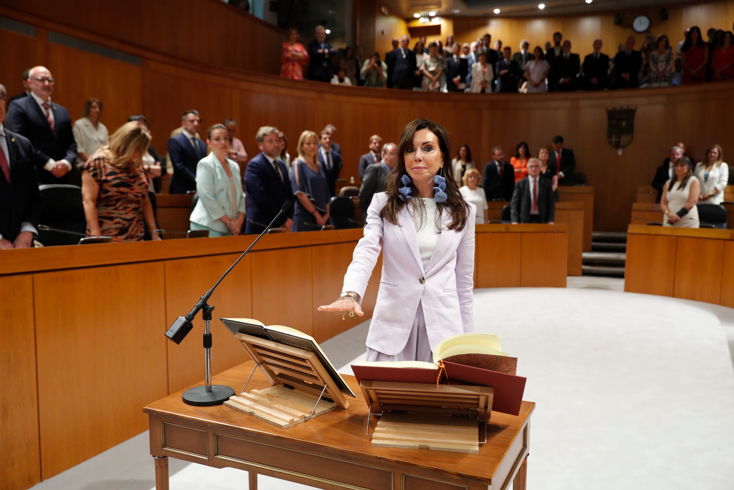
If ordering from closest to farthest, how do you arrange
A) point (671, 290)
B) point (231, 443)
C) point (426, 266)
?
1. point (231, 443)
2. point (426, 266)
3. point (671, 290)

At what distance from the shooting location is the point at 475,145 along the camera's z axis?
10734 mm

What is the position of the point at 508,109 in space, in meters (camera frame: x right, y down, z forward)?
(2.66, -2.54, 10.55)

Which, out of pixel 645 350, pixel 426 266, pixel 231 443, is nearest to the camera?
pixel 231 443

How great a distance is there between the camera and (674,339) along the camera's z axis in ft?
13.9

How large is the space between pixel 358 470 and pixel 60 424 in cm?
151

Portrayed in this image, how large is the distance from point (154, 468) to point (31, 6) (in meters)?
5.54

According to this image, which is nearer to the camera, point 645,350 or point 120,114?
point 645,350

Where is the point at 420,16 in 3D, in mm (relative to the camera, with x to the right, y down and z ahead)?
(1214, -5132, 12648)

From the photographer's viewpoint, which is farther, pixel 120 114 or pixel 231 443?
pixel 120 114

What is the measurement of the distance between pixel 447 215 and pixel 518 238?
511cm

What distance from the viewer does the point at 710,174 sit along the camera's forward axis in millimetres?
6930

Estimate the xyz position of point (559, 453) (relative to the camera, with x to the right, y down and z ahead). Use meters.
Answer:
(0.82, 0.88, 2.38)

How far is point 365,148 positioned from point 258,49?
2.50 meters

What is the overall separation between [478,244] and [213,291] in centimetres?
423

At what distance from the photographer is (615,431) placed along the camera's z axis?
260cm

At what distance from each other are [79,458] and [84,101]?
495 centimetres

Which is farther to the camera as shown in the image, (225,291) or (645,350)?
(645,350)

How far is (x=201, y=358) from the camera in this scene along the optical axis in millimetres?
2893

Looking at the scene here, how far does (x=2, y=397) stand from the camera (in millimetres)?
1926

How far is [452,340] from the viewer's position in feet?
3.97

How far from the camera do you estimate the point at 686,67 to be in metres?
9.52

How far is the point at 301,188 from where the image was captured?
4750mm
